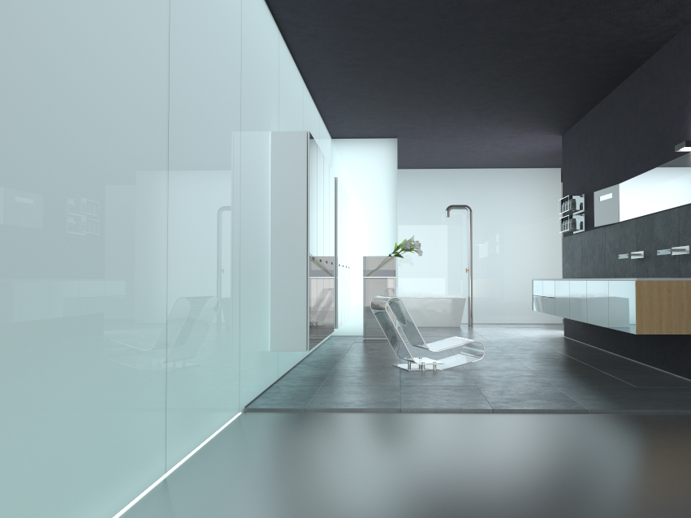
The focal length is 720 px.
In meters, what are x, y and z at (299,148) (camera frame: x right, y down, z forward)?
(-0.47, -1.11, 7.28)

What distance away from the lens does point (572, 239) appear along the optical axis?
1263 centimetres

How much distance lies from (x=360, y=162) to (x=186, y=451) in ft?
32.3

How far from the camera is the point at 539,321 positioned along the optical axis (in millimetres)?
17156

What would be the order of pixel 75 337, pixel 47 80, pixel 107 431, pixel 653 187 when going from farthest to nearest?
pixel 653 187 → pixel 107 431 → pixel 75 337 → pixel 47 80

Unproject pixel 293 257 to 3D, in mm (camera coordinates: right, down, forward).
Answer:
(-520, -13, 7251)

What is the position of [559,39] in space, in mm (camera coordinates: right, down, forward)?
(2425, -2485, 8040)

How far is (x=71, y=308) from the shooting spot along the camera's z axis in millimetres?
2904

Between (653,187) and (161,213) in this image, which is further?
(653,187)

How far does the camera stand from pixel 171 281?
416 cm

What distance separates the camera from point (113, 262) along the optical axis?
3.32 meters

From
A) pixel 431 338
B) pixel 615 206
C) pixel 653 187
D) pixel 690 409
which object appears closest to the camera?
pixel 690 409

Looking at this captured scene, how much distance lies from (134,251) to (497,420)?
323 centimetres

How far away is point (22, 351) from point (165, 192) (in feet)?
5.47

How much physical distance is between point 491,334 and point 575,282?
14.9 feet

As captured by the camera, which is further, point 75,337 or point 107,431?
point 107,431

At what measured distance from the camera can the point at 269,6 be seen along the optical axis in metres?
7.16

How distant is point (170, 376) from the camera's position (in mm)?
4147

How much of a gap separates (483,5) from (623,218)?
4.04 metres

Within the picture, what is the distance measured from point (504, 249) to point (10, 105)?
51.3 ft

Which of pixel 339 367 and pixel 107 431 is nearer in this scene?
pixel 107 431

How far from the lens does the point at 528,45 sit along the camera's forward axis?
27.2 ft

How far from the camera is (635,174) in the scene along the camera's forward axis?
9250mm
